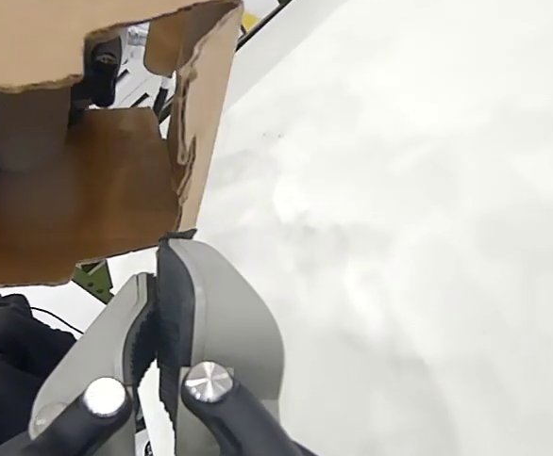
Going by depth from the camera, is the spot at pixel 74,298 the nearer one relative to the spot at pixel 477,283?

No

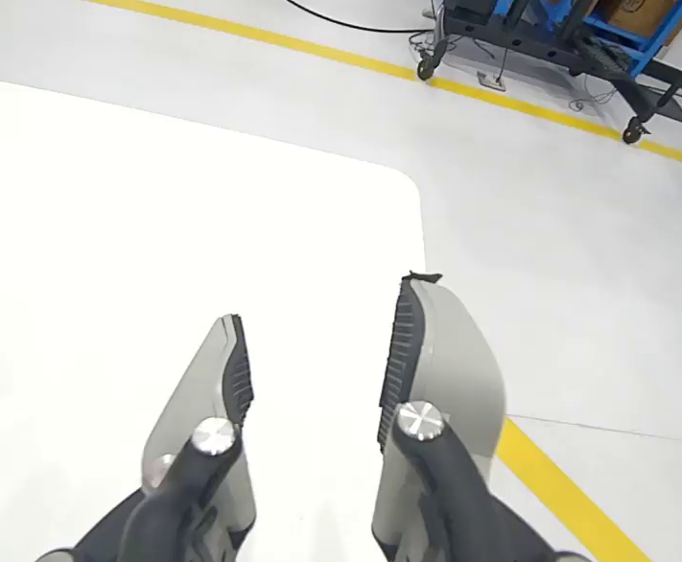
Going by depth from the camera, is the spot at pixel 136,62 the nearer one relative to the spot at pixel 605,545?

No

